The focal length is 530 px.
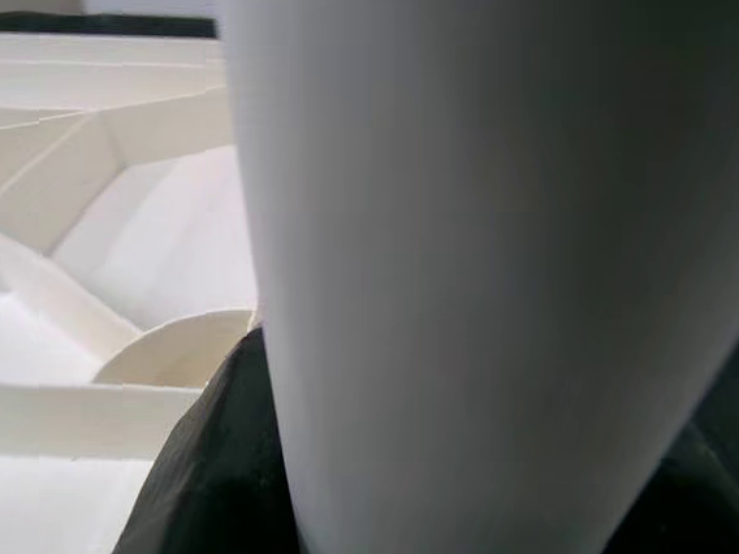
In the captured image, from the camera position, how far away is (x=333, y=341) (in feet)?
0.178

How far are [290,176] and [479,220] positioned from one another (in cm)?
1.8

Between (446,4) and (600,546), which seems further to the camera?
(600,546)

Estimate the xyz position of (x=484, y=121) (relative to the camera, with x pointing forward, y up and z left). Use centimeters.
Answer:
(4.0, 1.2, -0.9)

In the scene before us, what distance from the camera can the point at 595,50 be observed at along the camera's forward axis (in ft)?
0.124

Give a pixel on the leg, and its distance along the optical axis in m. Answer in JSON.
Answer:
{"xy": [501, 262], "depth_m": 0.045}

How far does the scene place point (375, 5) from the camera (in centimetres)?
3.9

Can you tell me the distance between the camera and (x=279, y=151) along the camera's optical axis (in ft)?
0.159

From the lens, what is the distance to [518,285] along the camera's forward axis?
0.152 feet

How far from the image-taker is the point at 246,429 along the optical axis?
6.0 centimetres

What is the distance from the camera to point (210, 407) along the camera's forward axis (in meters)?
0.063

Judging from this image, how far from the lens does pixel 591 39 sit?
37mm

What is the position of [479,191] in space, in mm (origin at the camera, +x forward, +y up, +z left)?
(43, 7, -9)

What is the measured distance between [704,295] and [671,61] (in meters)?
0.024
